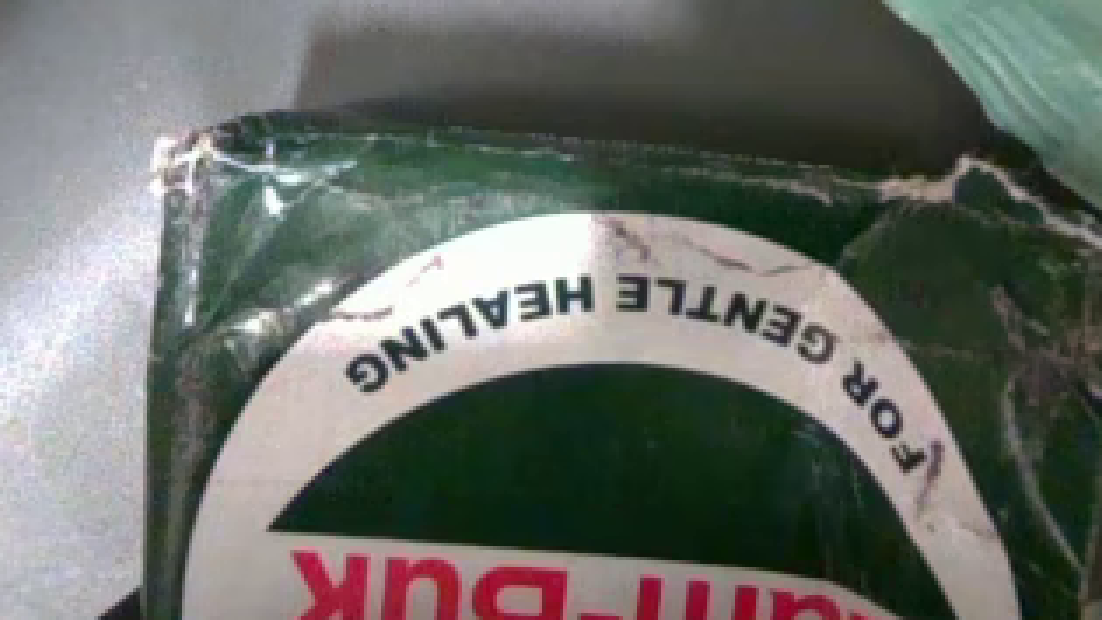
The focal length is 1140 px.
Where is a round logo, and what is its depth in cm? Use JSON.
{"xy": [603, 604], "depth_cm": 7.3}
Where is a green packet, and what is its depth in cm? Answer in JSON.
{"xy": [634, 418], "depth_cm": 7.3}
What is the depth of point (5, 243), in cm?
9.7
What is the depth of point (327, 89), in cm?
9.6
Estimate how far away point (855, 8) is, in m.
0.095
